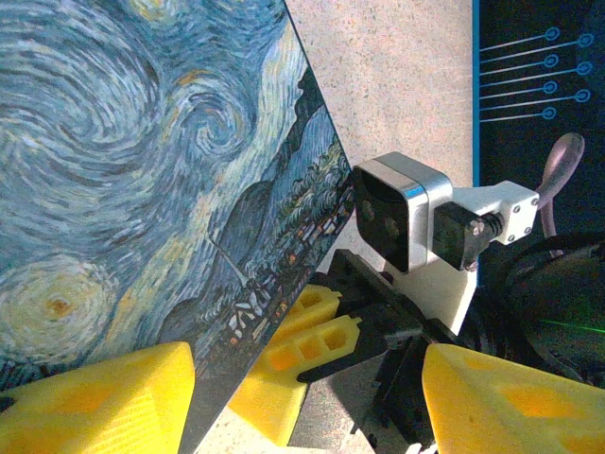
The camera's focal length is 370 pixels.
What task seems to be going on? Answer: A robot arm seems to be working over a surface with a swirling painted print, though the exact task isn't clear.
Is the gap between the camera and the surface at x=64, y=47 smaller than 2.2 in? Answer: Nope.
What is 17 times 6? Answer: It's 102
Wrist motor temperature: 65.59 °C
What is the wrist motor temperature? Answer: 65.59 °C
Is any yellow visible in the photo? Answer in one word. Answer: Yes
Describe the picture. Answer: Yellow gripper fingers frame a blue swirling painting-style print, with another black and yellow gripper carrying a silver and black camera-like device beside it on a pale speckled surface.
